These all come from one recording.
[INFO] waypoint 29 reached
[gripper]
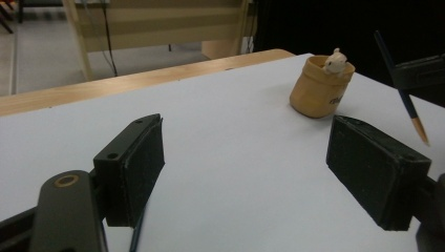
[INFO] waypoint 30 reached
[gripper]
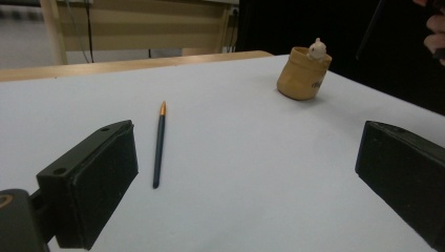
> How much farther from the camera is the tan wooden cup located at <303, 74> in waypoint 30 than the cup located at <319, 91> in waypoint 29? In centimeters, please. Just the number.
5.1
